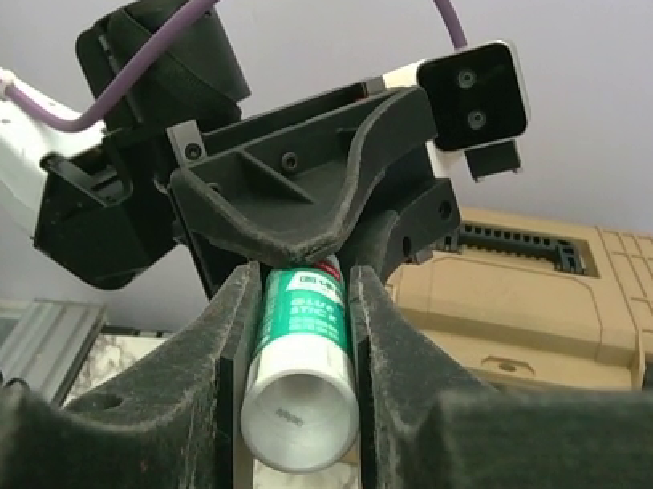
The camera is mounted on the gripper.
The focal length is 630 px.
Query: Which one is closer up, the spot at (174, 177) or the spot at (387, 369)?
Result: The spot at (387, 369)
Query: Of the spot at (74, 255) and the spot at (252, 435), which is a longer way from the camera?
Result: The spot at (74, 255)
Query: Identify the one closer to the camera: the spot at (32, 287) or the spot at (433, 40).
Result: The spot at (433, 40)
